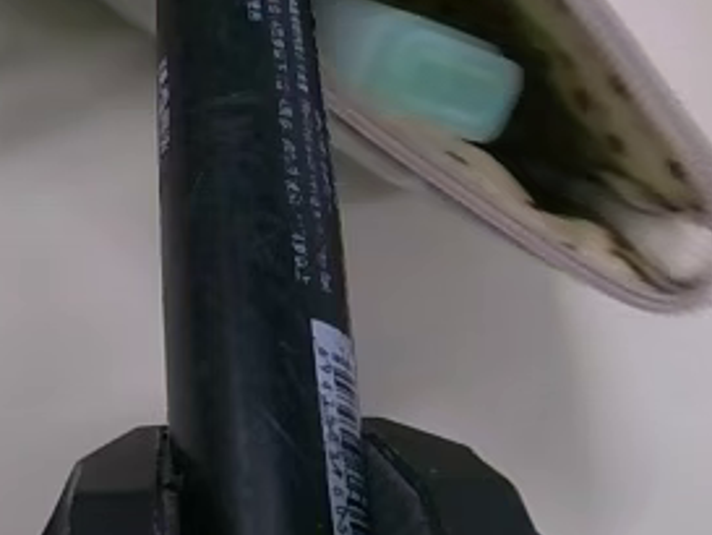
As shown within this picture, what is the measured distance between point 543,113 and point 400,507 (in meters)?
0.111

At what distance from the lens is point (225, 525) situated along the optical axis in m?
0.083

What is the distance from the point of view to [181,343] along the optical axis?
0.314ft

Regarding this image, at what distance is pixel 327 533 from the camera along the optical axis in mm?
84

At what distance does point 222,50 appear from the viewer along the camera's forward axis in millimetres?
112

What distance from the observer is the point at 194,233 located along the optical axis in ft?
0.331

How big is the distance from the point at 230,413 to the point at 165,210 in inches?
1.07

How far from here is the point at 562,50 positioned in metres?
0.170

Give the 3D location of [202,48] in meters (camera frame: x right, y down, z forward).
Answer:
(-0.017, -0.023, 0.113)

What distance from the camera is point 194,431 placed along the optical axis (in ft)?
0.294

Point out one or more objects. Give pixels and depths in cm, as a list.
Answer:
- slim black-barrelled red marker (249,275): 9.7 cm
- pale-green highlighter (410,66): 16.6 cm

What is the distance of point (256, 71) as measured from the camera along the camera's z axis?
0.111 m

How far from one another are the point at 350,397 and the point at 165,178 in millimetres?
32

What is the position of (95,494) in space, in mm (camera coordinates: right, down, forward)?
(-20, 17, 76)
